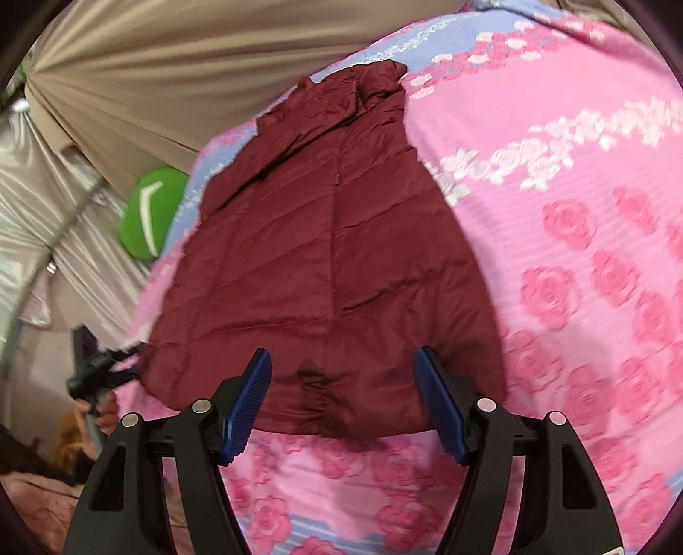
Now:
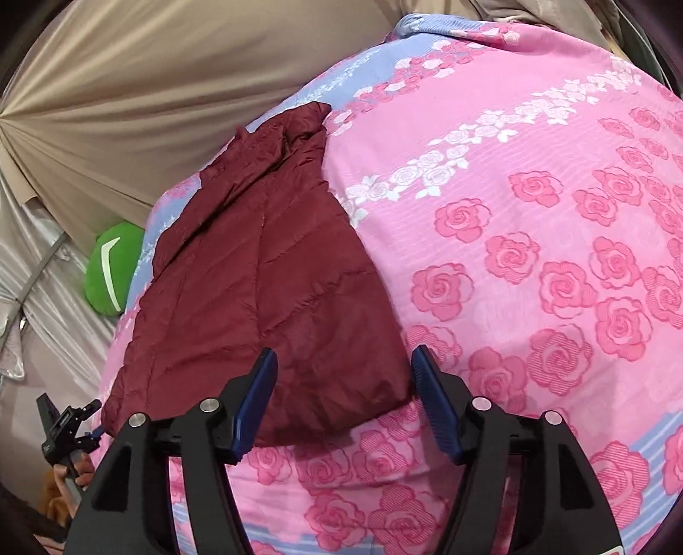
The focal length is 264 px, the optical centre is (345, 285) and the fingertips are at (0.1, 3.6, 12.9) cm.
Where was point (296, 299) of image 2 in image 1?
[386, 278]
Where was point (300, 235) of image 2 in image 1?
[388, 204]
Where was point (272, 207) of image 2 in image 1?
[348, 166]
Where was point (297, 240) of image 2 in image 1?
[383, 209]
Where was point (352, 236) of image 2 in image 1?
[451, 216]
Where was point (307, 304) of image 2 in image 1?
[401, 286]
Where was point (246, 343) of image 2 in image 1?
[318, 317]
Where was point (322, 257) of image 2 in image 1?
[418, 234]
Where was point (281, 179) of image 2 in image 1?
[358, 137]
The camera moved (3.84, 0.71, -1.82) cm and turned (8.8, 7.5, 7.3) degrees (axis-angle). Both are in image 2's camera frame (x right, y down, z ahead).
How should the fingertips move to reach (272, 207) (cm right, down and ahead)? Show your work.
Match in image 1: (348, 166)
Lens distortion: too large to triangulate
Depth ≈ 27.2 cm
Right of the camera ≈ -7.9 cm
Down from the camera ≈ -8.5 cm
Offset = (right, down, depth) - fingertips = (-7.9, -8.5, 27.2) - (0.1, 3.6, 12.9) = (-8.0, -12.1, 14.3) cm
Is that point where the fingertips would close? no
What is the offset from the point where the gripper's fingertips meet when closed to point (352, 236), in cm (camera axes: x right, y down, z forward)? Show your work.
Match in image 1: (451, 216)
Lens distortion: too large to triangulate
Depth ≈ 17.4 cm
Right of the camera = (x - centre x) * depth / focal length = (352 - 345) * 17.4 / 264 = 0.5 cm
Down from the camera = (y - centre y) * depth / focal length = (236 - 285) * 17.4 / 264 = -3.2 cm
Offset = (right, down, depth) - fingertips = (0.5, -3.2, 17.4) - (0.1, 3.6, 12.9) = (0.4, -6.8, 4.5) cm
Is that point where the fingertips would close? no
